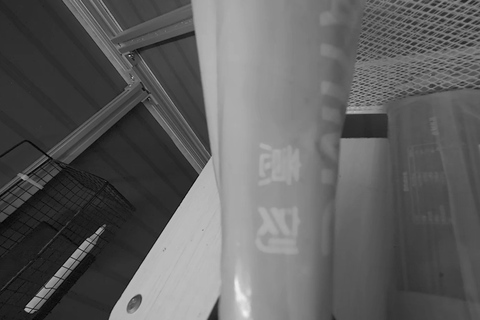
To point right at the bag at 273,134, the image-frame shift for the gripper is up.
